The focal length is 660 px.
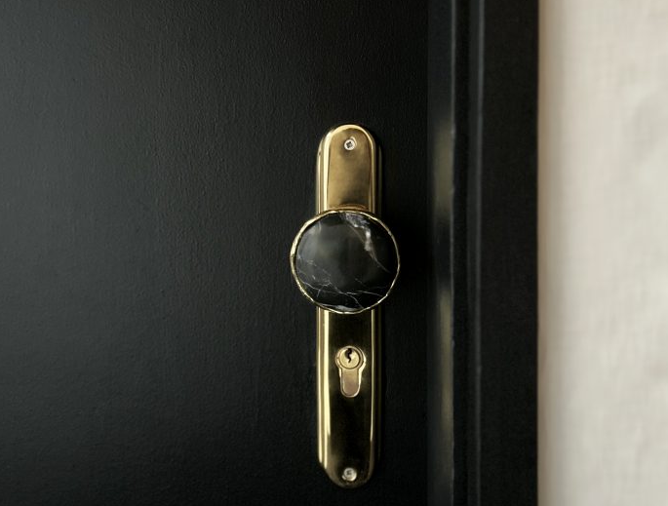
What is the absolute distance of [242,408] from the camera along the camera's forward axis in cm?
53

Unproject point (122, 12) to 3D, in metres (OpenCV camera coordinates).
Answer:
(-0.16, -0.18, 0.51)

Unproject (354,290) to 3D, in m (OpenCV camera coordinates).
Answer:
(0.01, 0.03, 0.46)

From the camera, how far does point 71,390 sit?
53 cm

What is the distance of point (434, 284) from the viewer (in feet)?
1.63

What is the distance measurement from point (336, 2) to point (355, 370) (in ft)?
0.94

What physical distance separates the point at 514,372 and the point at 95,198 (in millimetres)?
335

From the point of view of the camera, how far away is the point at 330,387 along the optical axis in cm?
52

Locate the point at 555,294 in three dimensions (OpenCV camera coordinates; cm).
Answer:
(14, 3, 42)

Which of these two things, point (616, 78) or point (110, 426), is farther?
point (110, 426)

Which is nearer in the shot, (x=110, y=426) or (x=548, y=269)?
(x=548, y=269)

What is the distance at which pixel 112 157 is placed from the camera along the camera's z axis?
514 millimetres

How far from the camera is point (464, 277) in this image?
0.41 meters

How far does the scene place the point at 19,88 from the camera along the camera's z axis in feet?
1.67

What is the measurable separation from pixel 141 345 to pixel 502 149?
31cm

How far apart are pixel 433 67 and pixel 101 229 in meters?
0.28

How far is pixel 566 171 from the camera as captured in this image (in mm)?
417

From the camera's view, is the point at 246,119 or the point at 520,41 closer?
the point at 520,41

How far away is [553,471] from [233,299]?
0.26 metres

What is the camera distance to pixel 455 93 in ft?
1.34

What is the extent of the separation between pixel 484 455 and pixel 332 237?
0.57 ft
